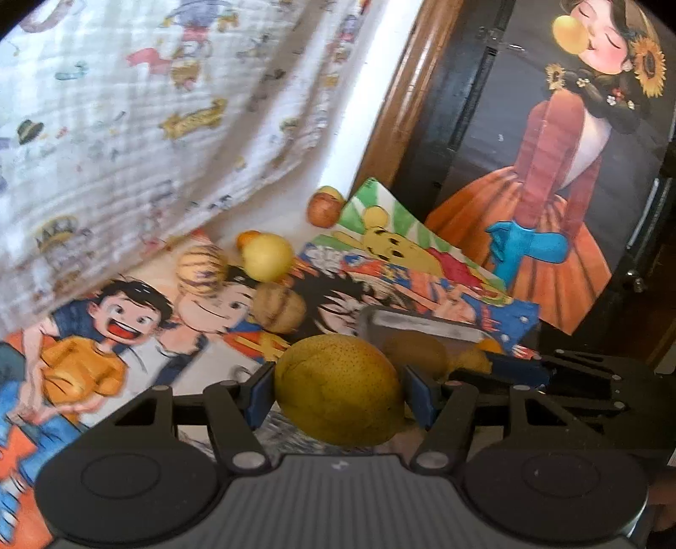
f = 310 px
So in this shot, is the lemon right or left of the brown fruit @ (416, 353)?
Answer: left
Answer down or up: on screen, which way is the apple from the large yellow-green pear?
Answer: up
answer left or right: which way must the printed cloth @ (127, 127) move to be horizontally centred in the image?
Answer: right
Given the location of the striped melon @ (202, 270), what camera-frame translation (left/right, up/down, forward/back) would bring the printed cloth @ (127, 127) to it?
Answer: right 0.021m, down 0.095m, forward 0.111m
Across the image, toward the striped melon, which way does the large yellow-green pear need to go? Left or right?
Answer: left
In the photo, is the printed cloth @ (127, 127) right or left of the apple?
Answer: left
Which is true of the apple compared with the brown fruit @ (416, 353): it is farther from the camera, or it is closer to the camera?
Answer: farther
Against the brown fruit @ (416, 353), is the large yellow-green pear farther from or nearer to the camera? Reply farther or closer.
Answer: closer
